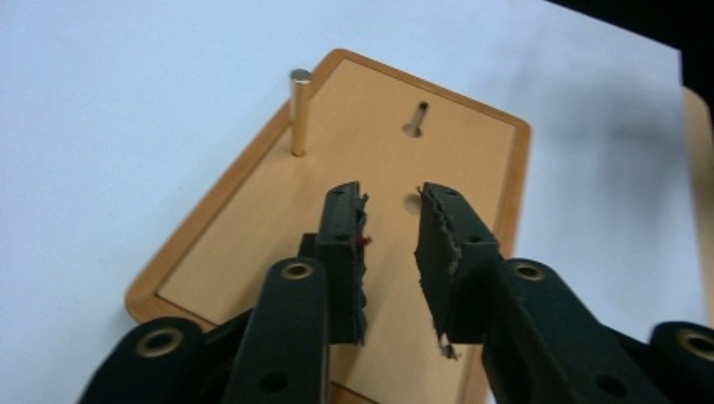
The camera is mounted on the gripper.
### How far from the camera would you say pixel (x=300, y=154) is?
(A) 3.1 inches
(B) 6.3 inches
B

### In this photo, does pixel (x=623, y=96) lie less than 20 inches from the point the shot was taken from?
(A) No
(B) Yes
B

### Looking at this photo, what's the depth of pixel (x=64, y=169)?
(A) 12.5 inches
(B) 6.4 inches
B

